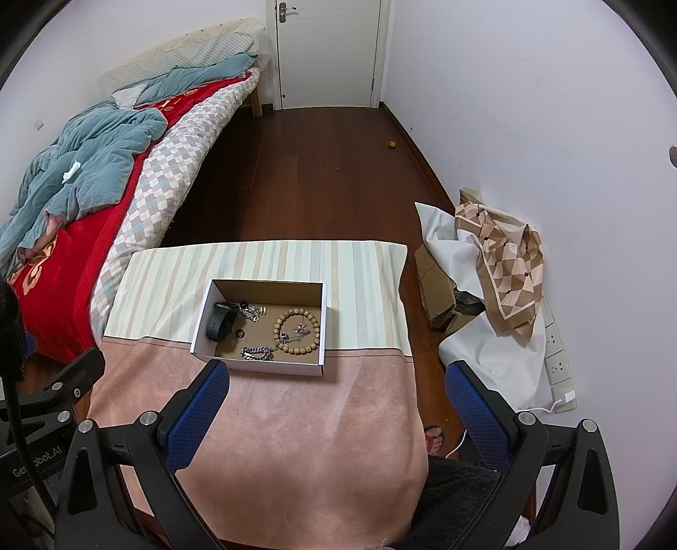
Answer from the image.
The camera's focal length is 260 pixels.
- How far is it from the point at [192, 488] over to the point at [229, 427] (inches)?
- 5.1 inches
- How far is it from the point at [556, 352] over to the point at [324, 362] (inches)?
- 26.8 inches
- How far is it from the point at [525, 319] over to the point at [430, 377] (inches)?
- 14.3 inches
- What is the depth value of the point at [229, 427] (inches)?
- 12.6 inches
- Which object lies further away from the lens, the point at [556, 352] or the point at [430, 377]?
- The point at [430, 377]
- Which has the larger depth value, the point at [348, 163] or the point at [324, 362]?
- The point at [348, 163]
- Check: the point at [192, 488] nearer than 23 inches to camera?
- Yes
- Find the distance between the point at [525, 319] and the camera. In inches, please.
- 22.9 inches
